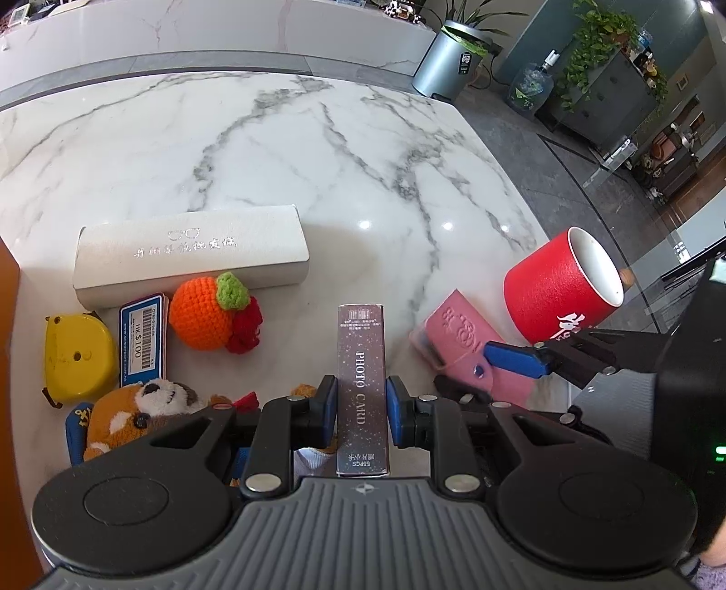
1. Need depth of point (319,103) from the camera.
Approx. 35.8 centimetres
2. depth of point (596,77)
Approx. 155.7 centimetres
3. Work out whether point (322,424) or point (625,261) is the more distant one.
Point (625,261)
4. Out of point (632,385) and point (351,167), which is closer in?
Point (632,385)
